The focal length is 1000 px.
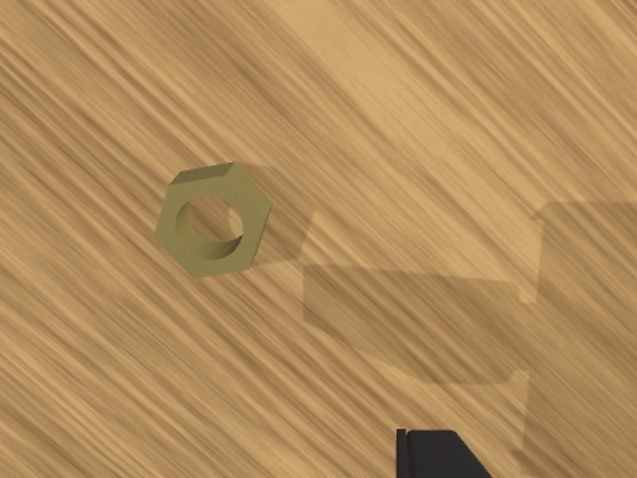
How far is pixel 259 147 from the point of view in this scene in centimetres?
19.6

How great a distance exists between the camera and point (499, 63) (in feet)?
0.610

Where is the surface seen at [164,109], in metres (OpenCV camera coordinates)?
(-0.030, -0.025, 0.196)

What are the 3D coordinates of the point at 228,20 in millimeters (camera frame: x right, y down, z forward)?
(-17, -41, 189)

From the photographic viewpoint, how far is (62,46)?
0.635ft

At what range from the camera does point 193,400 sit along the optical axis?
0.216m

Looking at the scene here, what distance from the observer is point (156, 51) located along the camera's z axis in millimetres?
192

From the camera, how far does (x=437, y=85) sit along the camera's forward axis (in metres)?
0.189

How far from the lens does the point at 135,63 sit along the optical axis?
0.193m

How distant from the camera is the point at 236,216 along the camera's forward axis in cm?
20.2
